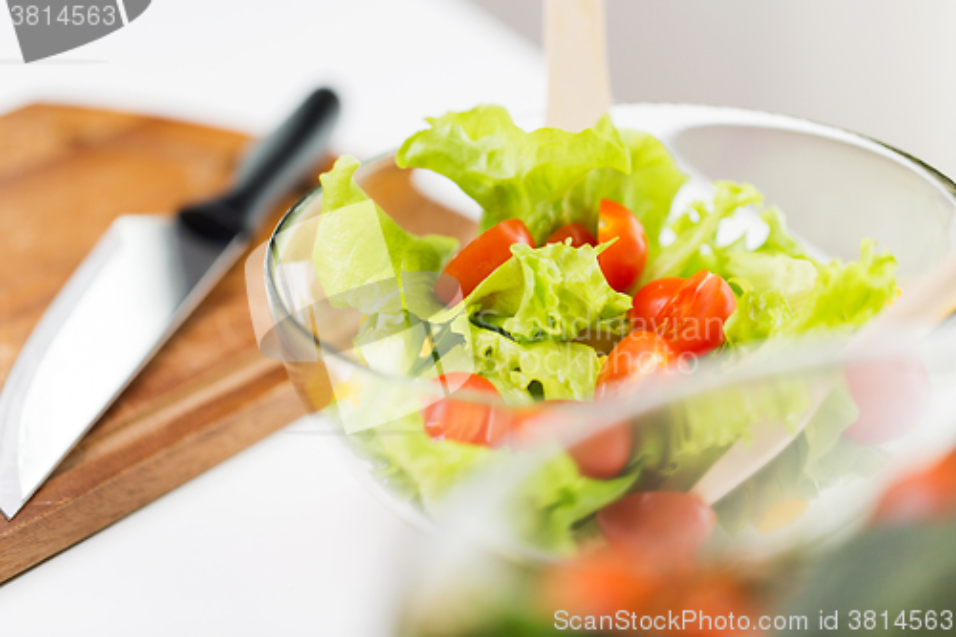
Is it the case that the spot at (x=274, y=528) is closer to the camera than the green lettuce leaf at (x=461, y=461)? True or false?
false
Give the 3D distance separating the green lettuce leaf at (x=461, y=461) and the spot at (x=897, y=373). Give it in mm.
101
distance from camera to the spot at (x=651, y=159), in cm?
41.0
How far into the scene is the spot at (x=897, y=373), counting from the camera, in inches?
9.3
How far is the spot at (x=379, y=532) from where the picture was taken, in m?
0.389
